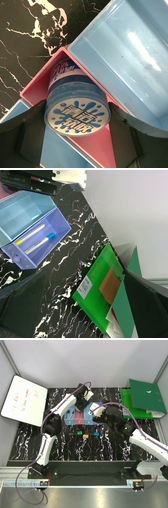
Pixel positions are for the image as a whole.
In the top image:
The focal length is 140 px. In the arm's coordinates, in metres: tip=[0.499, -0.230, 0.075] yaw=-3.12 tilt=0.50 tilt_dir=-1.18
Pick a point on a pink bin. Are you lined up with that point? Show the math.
Pink bin: pixel (35, 89)
Where the gripper would land: (78, 103)
Gap right in the picture ≈ -0.054 m
Gap up in the picture ≈ 0.008 m
Picture right, in the arm's axes = (cos(yaw), sin(yaw)) = (cos(-3.12), sin(-3.12)) = (-1.000, -0.022)
Picture up, in the arm's axes = (-sin(yaw), cos(yaw)) = (0.022, -1.000)
Move = gap right × picture right + gap up × picture up = -0.054 × (-1.000, -0.022) + 0.008 × (0.022, -1.000) = (0.054, -0.007) m
New position = tip + move = (0.499, -0.230) + (0.054, -0.007) = (0.553, -0.237) m
Distance to move = √(0.054² + (-0.007)²) = 0.054 m
Lined up (within 0.02 m)? 0.054 ≥ 0.02, so no
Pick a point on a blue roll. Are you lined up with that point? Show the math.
Blue roll: pixel (77, 117)
Where the gripper would land: (78, 103)
Gap right in the picture ≈ 0.004 m
Gap up in the picture ≈ 0.002 m
Picture right, in the arm's axes = (cos(yaw), sin(yaw)) = (cos(-3.12), sin(-3.12)) = (-1.000, -0.022)
Picture up, in the arm's axes = (-sin(yaw), cos(yaw)) = (0.022, -1.000)
Move = gap right × picture right + gap up × picture up = 0.004 × (-1.000, -0.022) + 0.002 × (0.022, -1.000) = (-0.004, -0.002) m
New position = tip + move = (0.499, -0.230) + (-0.004, -0.002) = (0.495, -0.232) m
Distance to move = √((-0.004)² + (-0.002)²) = 0.004 m
Lined up (within 0.02 m)? 0.004 < 0.02, so yes
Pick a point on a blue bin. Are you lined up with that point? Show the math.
Blue bin: pixel (136, 59)
Where the gripper would land: (78, 103)
Gap right in the picture ≈ 0.062 m
Gap up in the picture ≈ 0.040 m
Picture right, in the arm's axes = (cos(yaw), sin(yaw)) = (cos(-3.12), sin(-3.12)) = (-1.000, -0.022)
Picture up, in the arm's axes = (-sin(yaw), cos(yaw)) = (0.022, -1.000)
Move = gap right × picture right + gap up × picture up = 0.062 × (-1.000, -0.022) + 0.040 × (0.022, -1.000) = (-0.061, -0.041) m
New position = tip + move = (0.499, -0.230) + (-0.061, -0.041) = (0.438, -0.271) m
Distance to move = √((-0.061)² + (-0.041)²) = 0.073 m
Lined up (within 0.02 m)? 0.073 ≥ 0.02, so no
